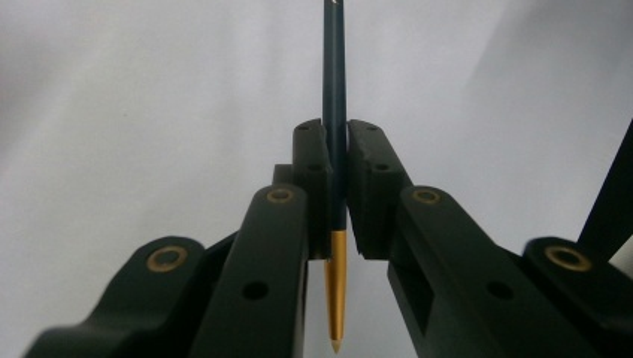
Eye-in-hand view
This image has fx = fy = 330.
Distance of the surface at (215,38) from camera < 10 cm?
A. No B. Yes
A. No
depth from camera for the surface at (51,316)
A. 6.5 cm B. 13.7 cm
B. 13.7 cm
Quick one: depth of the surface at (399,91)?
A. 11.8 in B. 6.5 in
B. 6.5 in
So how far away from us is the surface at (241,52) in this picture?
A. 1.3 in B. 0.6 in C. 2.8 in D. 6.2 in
D. 6.2 in
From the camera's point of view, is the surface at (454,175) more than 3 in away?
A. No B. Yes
B. Yes
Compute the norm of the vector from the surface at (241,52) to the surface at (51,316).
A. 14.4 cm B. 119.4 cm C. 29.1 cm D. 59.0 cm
A. 14.4 cm
